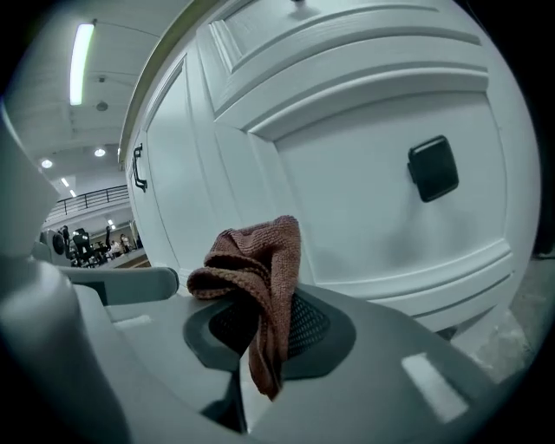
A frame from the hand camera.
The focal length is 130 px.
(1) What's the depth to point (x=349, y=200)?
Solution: Approximately 0.082m
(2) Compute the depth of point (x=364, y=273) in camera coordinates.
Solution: Approximately 0.091m
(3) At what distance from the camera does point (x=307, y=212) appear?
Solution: Approximately 0.097m
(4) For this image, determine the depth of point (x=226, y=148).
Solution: Approximately 0.105m
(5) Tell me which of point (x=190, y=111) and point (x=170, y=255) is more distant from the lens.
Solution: Point (x=170, y=255)
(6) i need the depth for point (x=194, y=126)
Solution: Approximately 0.121m
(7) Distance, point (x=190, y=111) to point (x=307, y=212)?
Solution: Approximately 0.188m
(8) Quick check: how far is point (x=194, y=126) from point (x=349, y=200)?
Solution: Approximately 0.180m
